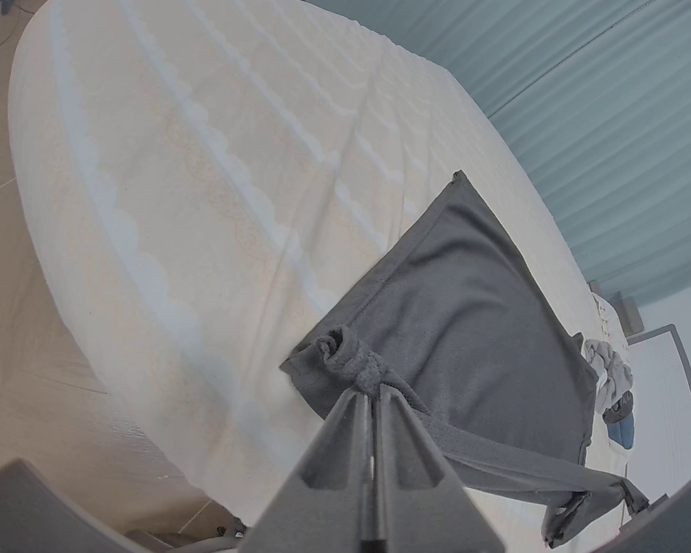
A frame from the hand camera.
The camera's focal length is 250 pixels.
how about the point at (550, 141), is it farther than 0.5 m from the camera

Yes

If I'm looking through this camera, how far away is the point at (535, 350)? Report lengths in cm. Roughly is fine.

Approximately 29 cm

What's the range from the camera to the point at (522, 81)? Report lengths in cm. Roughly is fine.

Approximately 97 cm

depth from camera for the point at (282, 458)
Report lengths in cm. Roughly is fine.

Approximately 11 cm

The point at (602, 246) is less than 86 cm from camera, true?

No

